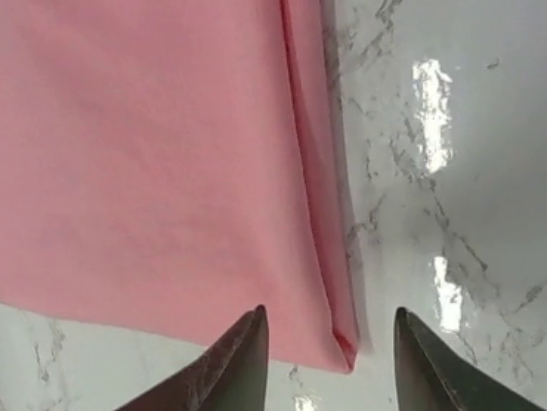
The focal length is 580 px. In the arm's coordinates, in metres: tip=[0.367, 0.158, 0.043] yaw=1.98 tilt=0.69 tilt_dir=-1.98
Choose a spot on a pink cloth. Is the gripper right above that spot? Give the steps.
Pink cloth: pixel (105, 52)
Where the gripper would land: (378, 283)
Offset right in the picture ≈ -0.088 m
Offset up in the picture ≈ 0.064 m
Picture right, in the arm's axes = (cos(yaw), sin(yaw)) = (cos(1.98), sin(1.98)) = (-0.398, 0.917)
Picture up, in the arm's axes = (-sin(yaw), cos(yaw)) = (-0.917, -0.398)
Move = offset right · picture right + offset up · picture up = -0.088 · (-0.398, 0.917) + 0.064 · (-0.917, -0.398) = (-0.024, -0.106) m
Target = tip + move = (0.367, 0.158) + (-0.024, -0.106) = (0.343, 0.052) m
Distance to move = √((-0.024)² + (-0.106)²) = 0.109 m
Lined up (within 0.02 m)? 0.109 ≥ 0.02, so no
